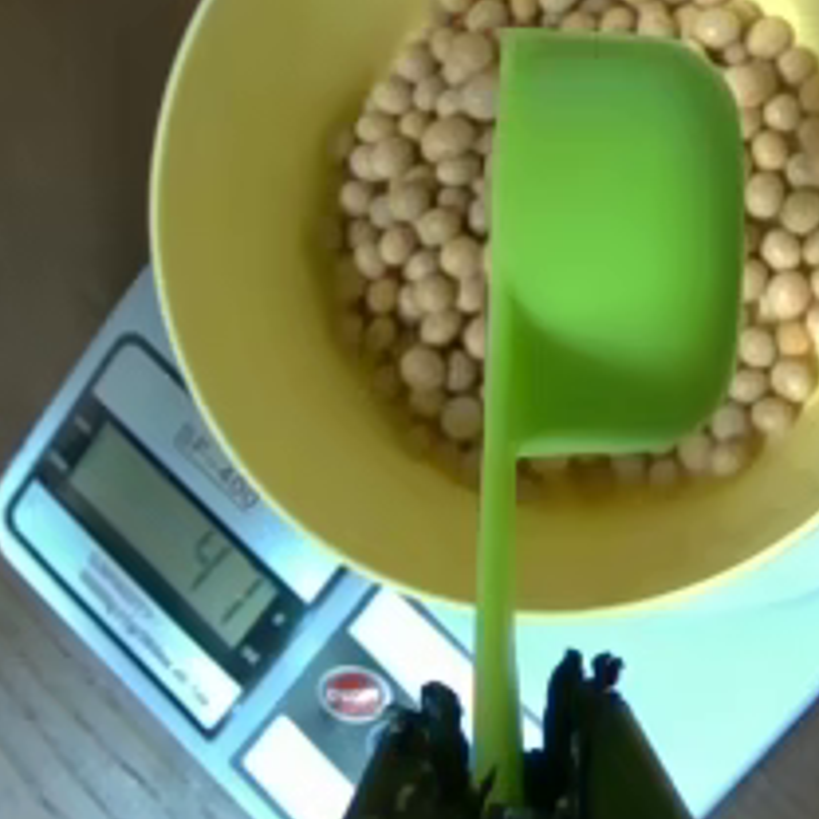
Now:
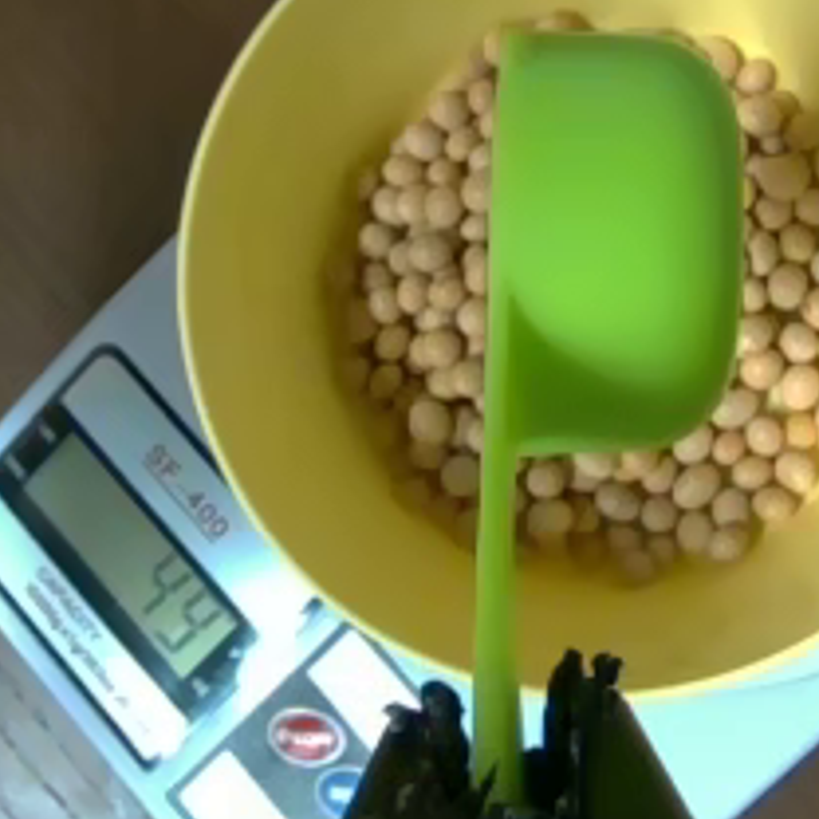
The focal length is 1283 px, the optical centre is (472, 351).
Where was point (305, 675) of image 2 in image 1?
[346, 633]
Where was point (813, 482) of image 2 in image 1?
[810, 388]
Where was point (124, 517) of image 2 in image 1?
[163, 498]
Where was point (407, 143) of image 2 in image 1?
[377, 100]
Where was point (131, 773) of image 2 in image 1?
[195, 743]
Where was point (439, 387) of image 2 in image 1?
[431, 334]
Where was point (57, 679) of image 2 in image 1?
[117, 659]
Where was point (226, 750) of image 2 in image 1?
[281, 713]
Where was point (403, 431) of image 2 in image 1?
[400, 381]
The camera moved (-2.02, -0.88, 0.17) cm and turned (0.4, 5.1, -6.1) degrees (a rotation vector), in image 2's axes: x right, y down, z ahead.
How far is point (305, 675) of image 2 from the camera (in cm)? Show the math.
Match in image 1: (346, 633)
Lens distortion: small
Corrected for the turn = (346, 633) rotated by (-0.4, -5.1, 6.1) degrees = (199, 625)
Disparity in x = 199 - 305 = -106 px
Pixels from centre = 199 - 472 = -273 px
Depth = (focal length * move right - pixels from centre * move ahead) / disparity = (1283 * (-2.02) - (-273) * 0.17) / (-106) = (-2591.66 - (-46.41)) / (-106) = -2545.25 / (-106) = 24.0 cm
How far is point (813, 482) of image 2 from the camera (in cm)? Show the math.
Match in image 1: (810, 388)
Lens distortion: small
Corrected for the turn = (810, 388) rotated by (-0.4, -5.1, 6.1) degrees = (684, 425)
Disparity in x = 684 - 813 = -129 px
Pixels from centre = 684 - 472 = 212 px
Depth = (focal length * move right - pixels from centre * move ahead) / disparity = (1283 * (-2.02) - 212 * 0.17) / (-129) = (-2591.66 - 36.04) / (-129) = -2627.7 / (-129) = 20.4 cm
